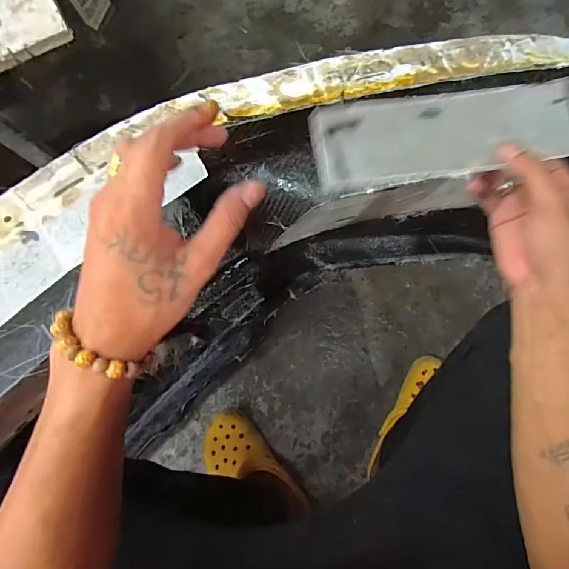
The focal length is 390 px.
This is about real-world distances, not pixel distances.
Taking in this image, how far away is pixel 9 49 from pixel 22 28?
27 mm

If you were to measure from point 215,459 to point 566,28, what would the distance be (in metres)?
1.398

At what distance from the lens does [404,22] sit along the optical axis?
40.25 inches

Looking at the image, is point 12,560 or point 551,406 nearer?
point 12,560

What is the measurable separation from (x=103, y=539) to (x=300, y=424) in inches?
21.40

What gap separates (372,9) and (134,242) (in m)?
1.194

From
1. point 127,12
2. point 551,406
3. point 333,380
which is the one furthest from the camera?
point 127,12

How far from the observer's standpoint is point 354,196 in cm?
42.3

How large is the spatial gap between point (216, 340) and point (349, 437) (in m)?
0.318

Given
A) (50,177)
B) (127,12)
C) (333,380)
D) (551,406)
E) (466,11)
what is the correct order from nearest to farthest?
1. (551,406)
2. (50,177)
3. (333,380)
4. (466,11)
5. (127,12)

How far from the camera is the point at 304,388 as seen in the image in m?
0.831

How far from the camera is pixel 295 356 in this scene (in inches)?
33.25

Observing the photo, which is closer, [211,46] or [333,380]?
[333,380]

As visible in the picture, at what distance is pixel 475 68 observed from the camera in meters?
0.352

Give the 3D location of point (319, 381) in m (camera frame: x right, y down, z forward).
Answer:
(0.078, 0.191, 0.832)

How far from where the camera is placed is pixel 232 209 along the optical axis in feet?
0.834

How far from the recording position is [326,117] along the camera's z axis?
0.295 m

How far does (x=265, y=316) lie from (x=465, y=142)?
0.594 m

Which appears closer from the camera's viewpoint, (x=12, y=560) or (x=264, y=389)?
(x=12, y=560)

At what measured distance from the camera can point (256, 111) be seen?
36.4cm

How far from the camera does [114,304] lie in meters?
0.239

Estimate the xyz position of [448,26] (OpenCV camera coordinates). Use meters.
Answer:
(0.473, -0.746, 0.995)

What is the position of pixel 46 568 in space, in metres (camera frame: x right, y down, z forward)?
(-0.132, 0.159, 0.274)
